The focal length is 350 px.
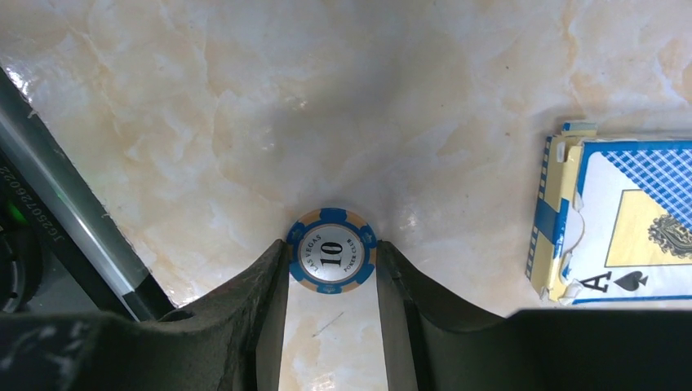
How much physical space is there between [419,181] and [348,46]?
0.189 feet

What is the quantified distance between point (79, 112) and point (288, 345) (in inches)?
5.15

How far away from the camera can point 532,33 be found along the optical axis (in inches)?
4.94

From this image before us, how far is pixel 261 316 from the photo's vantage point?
0.084 m

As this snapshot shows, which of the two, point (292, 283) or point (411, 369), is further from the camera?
point (292, 283)

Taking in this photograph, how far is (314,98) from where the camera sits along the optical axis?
0.429 ft

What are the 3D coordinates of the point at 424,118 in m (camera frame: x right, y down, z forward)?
(0.030, -0.030, 0.134)

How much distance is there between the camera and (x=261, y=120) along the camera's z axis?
5.24 inches

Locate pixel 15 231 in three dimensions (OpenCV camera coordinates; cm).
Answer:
(-12.5, 1.3, 13.2)

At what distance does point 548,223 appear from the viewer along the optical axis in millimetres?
134

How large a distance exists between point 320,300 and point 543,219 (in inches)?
3.93

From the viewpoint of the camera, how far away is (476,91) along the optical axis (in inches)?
5.18

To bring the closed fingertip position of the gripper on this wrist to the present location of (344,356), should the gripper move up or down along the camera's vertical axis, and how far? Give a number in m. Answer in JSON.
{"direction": "down", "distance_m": 0.056}

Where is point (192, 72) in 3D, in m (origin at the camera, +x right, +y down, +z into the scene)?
(-0.055, -0.045, 0.127)

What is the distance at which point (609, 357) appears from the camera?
0.031 metres

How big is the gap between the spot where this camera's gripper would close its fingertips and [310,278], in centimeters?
1.8

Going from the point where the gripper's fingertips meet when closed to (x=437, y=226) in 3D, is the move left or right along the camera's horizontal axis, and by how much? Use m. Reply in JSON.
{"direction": "right", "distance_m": 0.043}

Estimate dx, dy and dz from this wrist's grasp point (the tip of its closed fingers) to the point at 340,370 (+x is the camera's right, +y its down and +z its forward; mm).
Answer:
(1, 64, 24)

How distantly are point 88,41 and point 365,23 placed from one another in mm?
98

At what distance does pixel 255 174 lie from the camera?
14.0 cm

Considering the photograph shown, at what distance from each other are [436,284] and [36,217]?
15.3 cm

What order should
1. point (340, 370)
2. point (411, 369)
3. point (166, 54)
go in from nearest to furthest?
point (411, 369) < point (166, 54) < point (340, 370)

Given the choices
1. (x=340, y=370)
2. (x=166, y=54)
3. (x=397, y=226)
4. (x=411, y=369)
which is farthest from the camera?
(x=340, y=370)

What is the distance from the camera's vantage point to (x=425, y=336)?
0.062 meters

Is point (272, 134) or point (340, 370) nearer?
point (272, 134)
